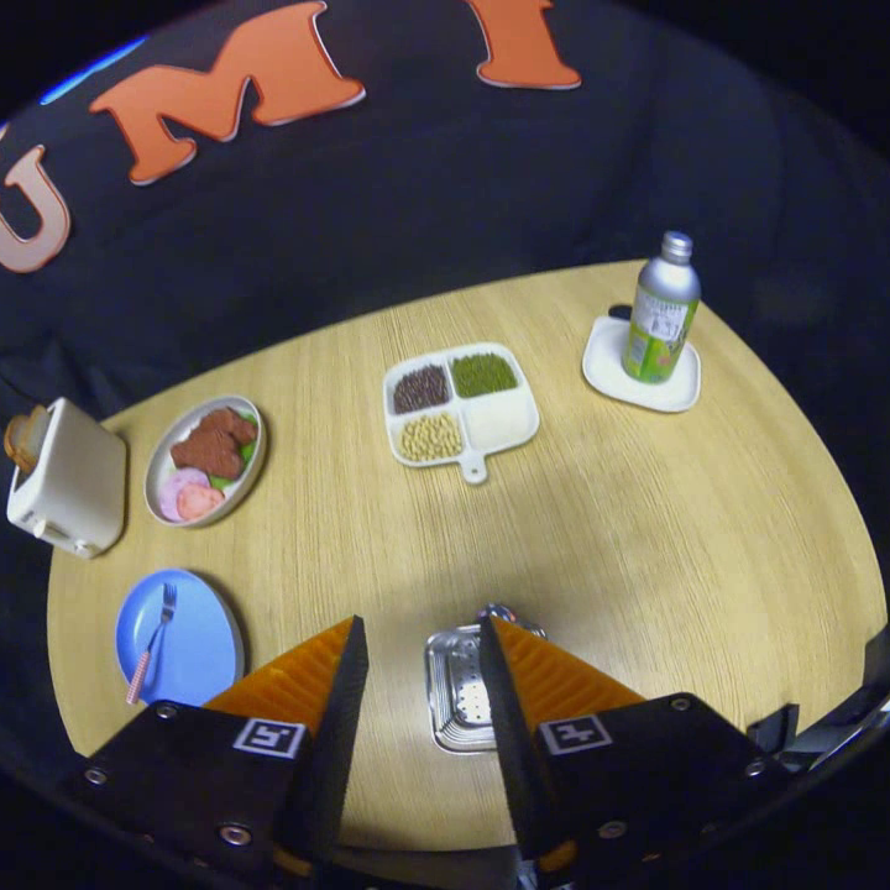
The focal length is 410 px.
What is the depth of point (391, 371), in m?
0.46
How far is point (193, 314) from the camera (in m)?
0.59
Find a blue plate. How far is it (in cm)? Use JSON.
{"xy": [199, 653], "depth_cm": 32.8}
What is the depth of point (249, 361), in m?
0.59
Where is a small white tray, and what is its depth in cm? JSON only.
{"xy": [475, 409], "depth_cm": 39.8}
